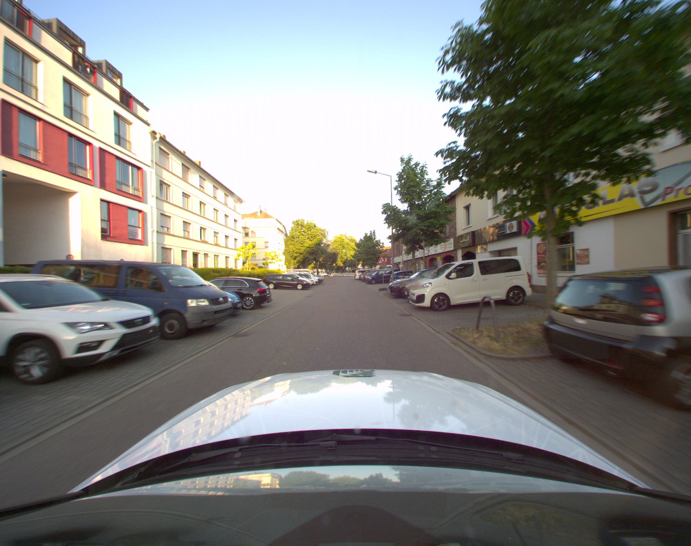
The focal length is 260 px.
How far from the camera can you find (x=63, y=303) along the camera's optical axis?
431 cm

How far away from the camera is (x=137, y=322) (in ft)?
15.5

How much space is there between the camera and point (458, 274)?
38.0 ft

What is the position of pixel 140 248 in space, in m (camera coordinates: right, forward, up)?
(-17.04, 21.00, 1.84)

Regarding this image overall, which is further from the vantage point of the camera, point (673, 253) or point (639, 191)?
point (639, 191)

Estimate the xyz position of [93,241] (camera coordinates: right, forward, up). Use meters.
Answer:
(-17.16, 17.28, 1.99)

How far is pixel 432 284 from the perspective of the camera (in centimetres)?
994

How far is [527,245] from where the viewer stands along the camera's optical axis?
43.7ft

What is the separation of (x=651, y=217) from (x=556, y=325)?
7589mm

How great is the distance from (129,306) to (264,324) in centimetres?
362

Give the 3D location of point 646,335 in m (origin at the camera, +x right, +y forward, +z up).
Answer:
(3.22, 2.82, -0.69)

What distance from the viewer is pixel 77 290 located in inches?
192

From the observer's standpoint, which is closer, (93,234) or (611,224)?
(611,224)

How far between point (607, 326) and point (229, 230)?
41.6 metres

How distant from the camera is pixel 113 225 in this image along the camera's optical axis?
61.6 ft

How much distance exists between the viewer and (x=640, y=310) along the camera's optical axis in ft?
9.61

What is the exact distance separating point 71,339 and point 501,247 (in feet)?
58.6

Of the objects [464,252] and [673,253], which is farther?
[464,252]

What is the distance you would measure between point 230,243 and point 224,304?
35257mm

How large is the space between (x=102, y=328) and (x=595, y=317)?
7.15 metres

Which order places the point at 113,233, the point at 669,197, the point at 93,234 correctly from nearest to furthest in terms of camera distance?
1. the point at 669,197
2. the point at 93,234
3. the point at 113,233

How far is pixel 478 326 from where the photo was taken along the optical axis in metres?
6.52

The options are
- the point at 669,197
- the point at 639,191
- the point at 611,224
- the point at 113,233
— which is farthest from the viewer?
the point at 113,233
